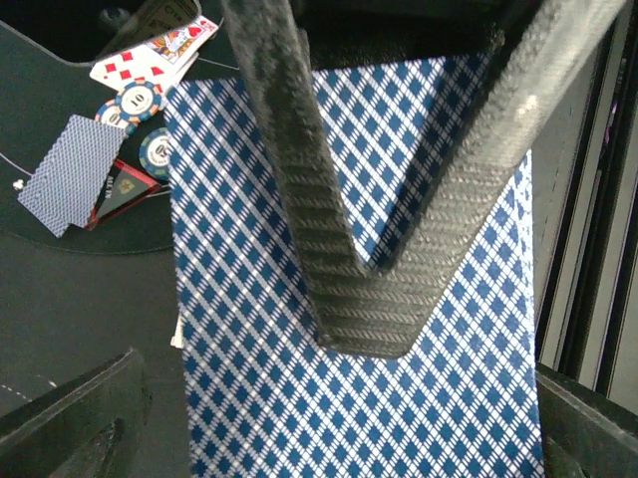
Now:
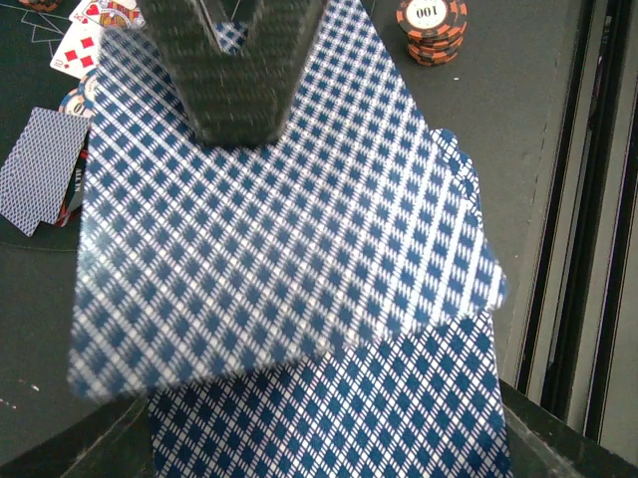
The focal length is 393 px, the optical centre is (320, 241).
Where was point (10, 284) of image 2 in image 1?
[35, 281]
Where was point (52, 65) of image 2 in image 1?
[91, 75]
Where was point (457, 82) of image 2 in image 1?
hidden
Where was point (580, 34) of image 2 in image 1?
[594, 87]
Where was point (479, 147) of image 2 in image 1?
hidden
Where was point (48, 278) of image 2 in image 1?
[72, 278]
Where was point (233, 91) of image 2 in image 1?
moved
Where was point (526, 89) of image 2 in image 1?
[541, 134]
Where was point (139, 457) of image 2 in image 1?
on the gripper
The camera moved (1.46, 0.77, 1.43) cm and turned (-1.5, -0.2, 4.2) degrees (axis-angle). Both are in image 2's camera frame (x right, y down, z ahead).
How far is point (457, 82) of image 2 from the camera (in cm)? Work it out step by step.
Same point in image 1: hidden, so can't triangulate
Depth by eye ~ 27.6 cm
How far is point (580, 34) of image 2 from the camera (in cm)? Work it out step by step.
Same point in image 1: (594, 87)
Lens distortion: small
With the camera's turn undone = (594, 87) rotated by (1.5, 0.2, -4.2) degrees = (587, 55)
Disparity in y = 55 - 34 = 21 px
Pixels from centre = 55 - 241 = -186 px
Depth = (focal length * move down - pixels from centre * move ahead) / disparity = (393 * 0.77 - (-186) * 1.43) / 21 = (302.61 - (-265.98)) / 21 = 568.59 / 21 = 27.1 cm
